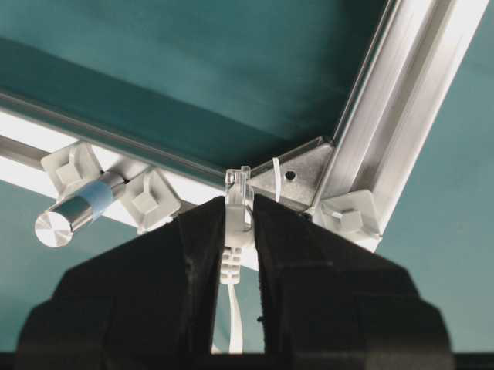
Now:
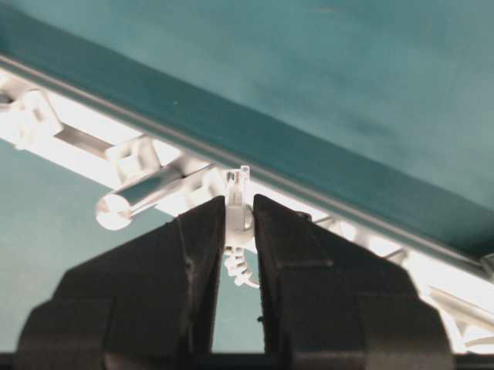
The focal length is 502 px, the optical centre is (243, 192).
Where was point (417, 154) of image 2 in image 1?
[179, 78]
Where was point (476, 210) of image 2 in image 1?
[238, 129]
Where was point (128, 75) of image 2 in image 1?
out of view
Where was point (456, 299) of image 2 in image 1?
hidden
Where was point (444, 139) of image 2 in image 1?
[201, 62]
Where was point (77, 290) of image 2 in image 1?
on the gripper
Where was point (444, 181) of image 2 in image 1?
[206, 103]
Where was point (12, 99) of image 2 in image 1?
out of view
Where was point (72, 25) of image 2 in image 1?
out of view
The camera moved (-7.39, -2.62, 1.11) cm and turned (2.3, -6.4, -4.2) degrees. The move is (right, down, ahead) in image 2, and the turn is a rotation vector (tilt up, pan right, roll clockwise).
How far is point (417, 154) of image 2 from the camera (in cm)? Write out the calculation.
Match in image 1: (179, 78)
Lens distortion: small
Without the rotation = (179, 78) rotated by (-2.3, 6.4, 4.2) degrees = (243, 97)
Parallax in x = 243 - 417 = -174 px
Pixels from centre = 243 - 243 = 0 px
Depth = (focal length * move right - pixels from centre * move ahead) / parallax = (502 * (-7.39) - 0 * 1.11) / (-174) = (-3709.78 - 0) / (-174) = -3709.78 / (-174) = 21.3 cm
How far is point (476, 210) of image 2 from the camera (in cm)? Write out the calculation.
Match in image 1: (238, 129)
Lens distortion: small
Without the rotation = (238, 129) rotated by (-2.3, 6.4, 4.2) degrees = (298, 151)
Parallax in x = 298 - 476 = -178 px
Pixels from centre = 298 - 243 = 55 px
Depth = (focal length * move right - pixels from centre * move ahead) / parallax = (502 * (-7.39) - 55 * 1.11) / (-178) = (-3709.78 - 61.05) / (-178) = -3770.83 / (-178) = 21.2 cm
